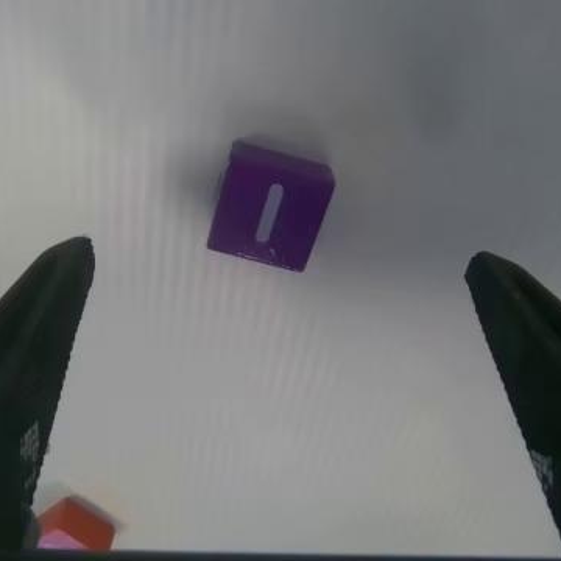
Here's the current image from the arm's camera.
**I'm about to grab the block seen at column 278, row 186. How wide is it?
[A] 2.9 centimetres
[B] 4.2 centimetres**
A

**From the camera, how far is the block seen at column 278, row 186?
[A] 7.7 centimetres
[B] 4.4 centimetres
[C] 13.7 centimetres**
C

